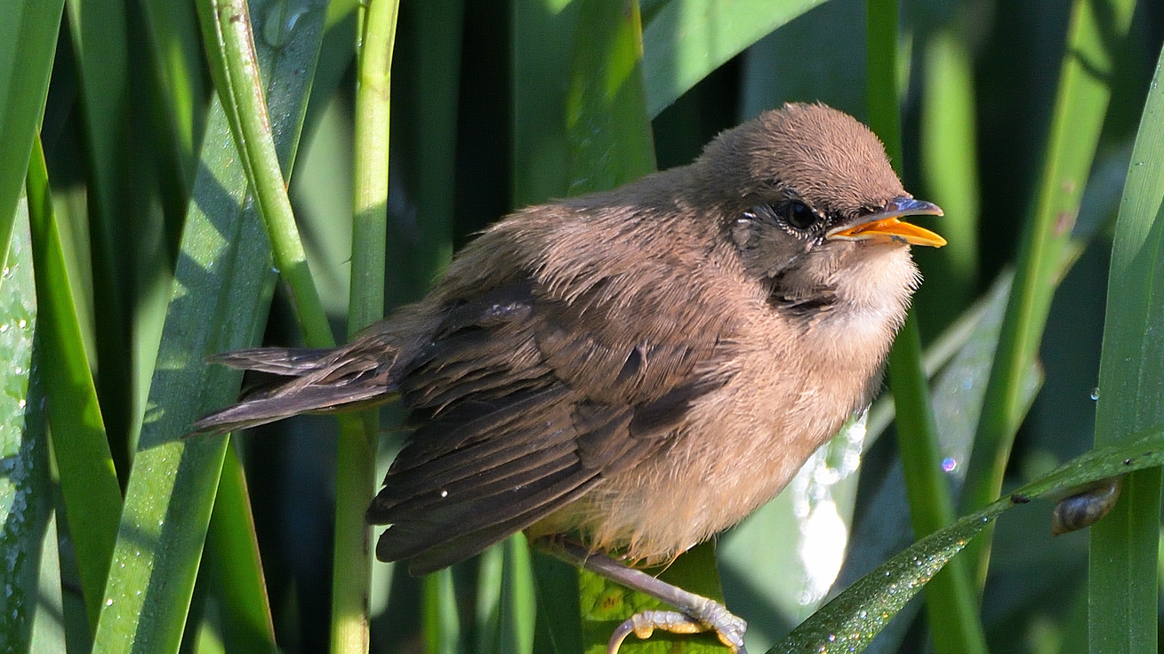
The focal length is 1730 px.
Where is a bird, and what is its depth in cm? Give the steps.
Position in the image: (633, 357)
Edges: (195, 426), (939, 213)
Apparent span = √((939 − 195)² + (426 − 213)²) = 774 px
True span ≈ 10.0 cm
Distance = focal length × true span / apparent span = 1730 × 10.0 / 774 = 22.4 cm
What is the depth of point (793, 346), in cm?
22.8
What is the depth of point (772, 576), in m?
0.247
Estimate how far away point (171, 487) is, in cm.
18.7
